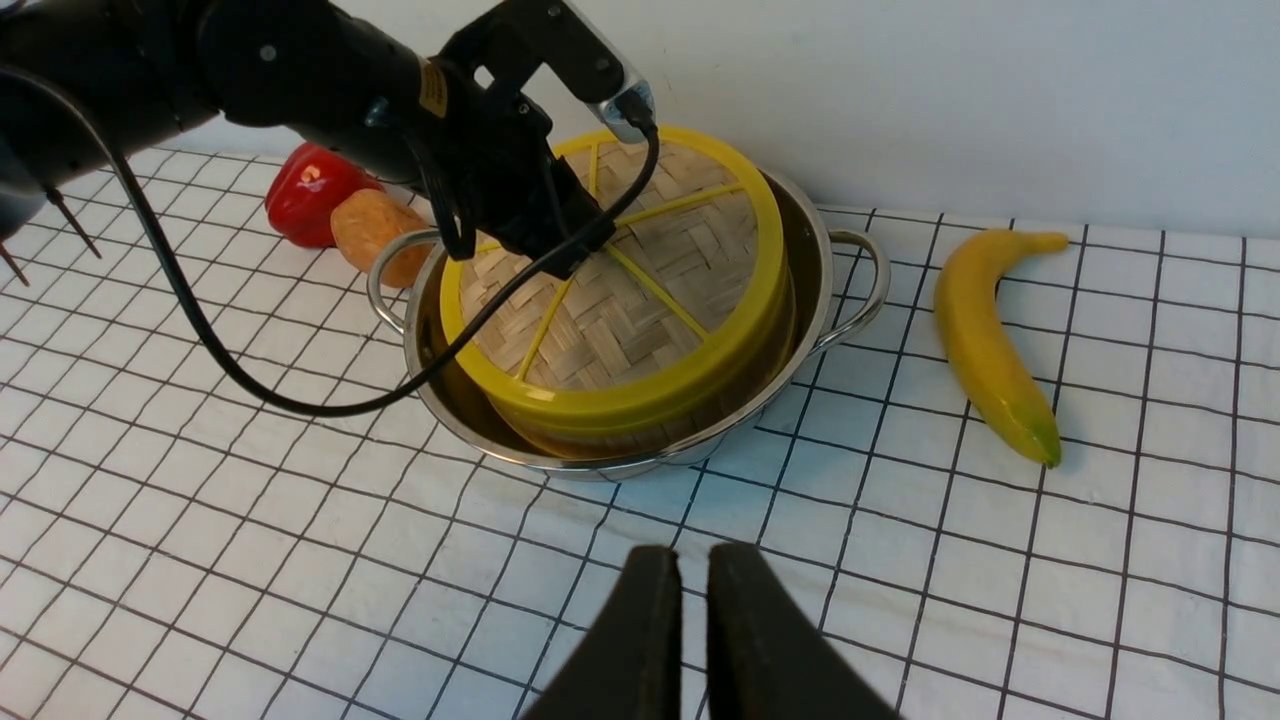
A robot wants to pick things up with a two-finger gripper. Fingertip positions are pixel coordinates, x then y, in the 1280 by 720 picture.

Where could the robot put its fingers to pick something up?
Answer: [[916, 332], [1024, 339]]

